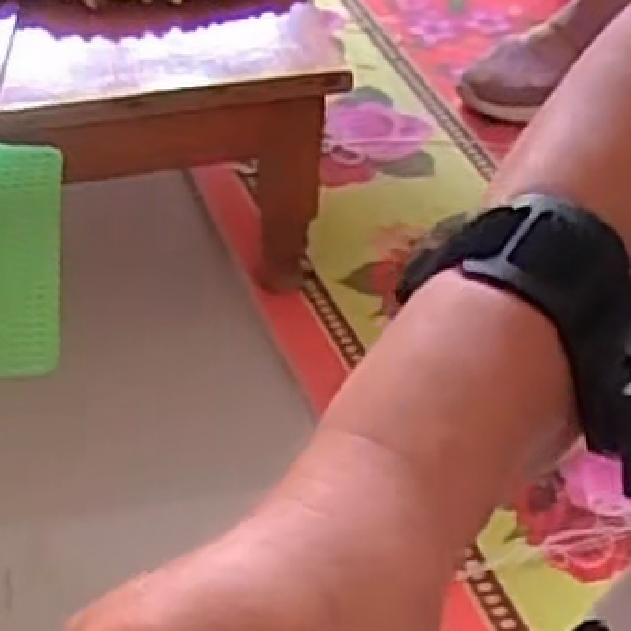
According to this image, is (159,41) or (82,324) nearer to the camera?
(159,41)

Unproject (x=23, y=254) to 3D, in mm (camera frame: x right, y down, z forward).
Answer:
(-185, -39, 772)

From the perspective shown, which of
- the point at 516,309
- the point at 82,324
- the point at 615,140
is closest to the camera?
the point at 516,309

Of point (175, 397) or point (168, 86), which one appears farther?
point (175, 397)

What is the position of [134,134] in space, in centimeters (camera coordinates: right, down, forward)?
(-13.2, -13.2, 89.8)

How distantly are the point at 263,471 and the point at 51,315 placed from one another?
457 mm

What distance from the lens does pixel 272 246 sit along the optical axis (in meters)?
1.057

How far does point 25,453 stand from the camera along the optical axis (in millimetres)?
1087

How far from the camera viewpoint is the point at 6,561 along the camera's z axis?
3.432 feet

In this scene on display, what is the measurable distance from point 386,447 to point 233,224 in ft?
2.631

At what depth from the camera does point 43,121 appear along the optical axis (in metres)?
0.856

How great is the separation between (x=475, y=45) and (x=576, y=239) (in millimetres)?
1033

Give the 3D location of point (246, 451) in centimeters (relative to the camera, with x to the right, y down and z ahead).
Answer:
(-6.5, 12.7, 117.2)

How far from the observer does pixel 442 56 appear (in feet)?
4.376

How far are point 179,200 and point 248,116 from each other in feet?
0.509

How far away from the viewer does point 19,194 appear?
780 mm

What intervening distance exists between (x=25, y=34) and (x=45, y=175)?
16.3 cm

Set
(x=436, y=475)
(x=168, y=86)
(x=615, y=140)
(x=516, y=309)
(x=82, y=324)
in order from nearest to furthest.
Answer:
(x=436, y=475) < (x=516, y=309) < (x=615, y=140) < (x=168, y=86) < (x=82, y=324)

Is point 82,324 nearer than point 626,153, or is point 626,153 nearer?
point 626,153

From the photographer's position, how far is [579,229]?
1.146 feet

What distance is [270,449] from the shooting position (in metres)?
1.179

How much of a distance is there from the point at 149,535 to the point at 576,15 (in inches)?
25.97

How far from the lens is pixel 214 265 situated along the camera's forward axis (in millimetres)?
1110
